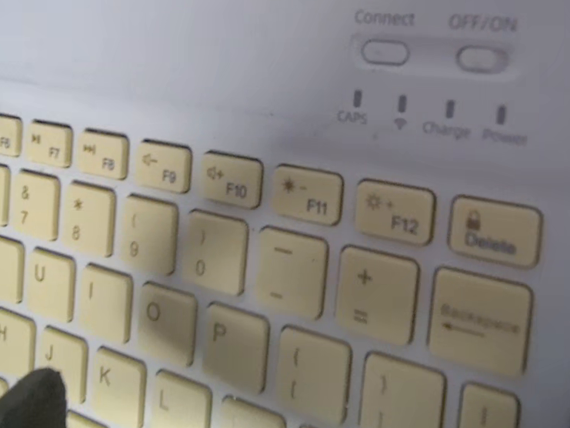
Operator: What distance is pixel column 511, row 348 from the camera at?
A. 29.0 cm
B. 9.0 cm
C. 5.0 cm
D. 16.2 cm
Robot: B
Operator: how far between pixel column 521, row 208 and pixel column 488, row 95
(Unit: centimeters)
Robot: 1.9 cm.
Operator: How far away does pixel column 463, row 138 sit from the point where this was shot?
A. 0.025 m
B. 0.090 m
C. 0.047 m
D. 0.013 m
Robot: B
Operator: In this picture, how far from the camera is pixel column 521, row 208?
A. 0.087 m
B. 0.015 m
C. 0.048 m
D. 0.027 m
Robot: A
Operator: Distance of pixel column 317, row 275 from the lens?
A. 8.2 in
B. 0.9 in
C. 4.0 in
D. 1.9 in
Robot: C
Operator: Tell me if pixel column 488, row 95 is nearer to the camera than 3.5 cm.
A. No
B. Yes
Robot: A
